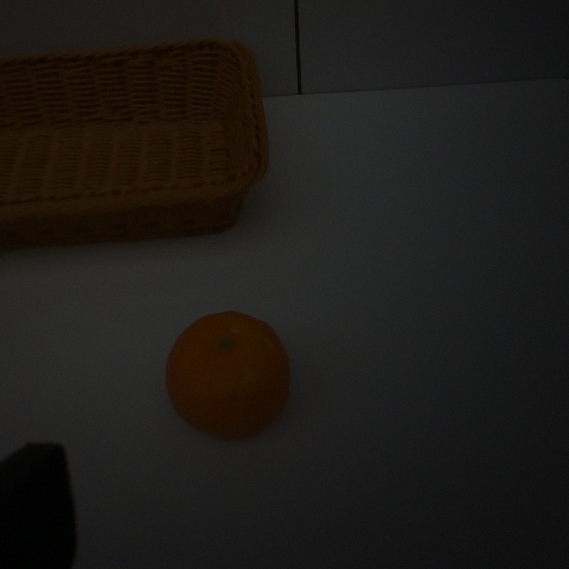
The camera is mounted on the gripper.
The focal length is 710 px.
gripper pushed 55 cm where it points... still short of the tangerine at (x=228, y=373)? No.
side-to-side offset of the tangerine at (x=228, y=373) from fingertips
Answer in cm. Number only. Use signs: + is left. 6.1
